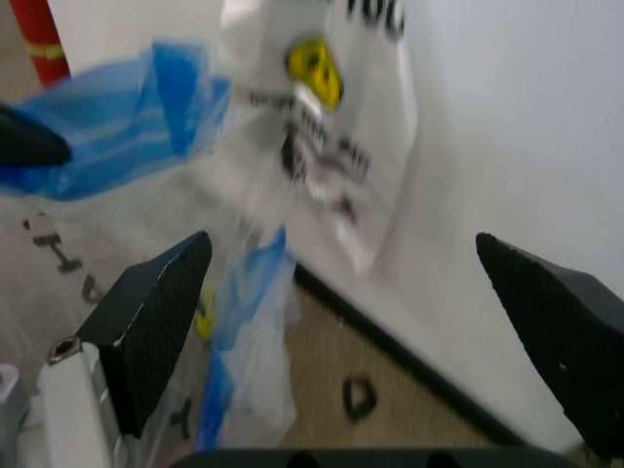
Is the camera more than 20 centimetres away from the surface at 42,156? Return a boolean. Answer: false
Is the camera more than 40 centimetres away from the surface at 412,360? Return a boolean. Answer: true
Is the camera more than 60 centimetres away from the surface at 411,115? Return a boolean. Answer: false
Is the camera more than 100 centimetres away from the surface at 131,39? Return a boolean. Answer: false
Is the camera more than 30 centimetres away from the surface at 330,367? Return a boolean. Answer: true
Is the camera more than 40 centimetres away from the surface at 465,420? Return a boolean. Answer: true
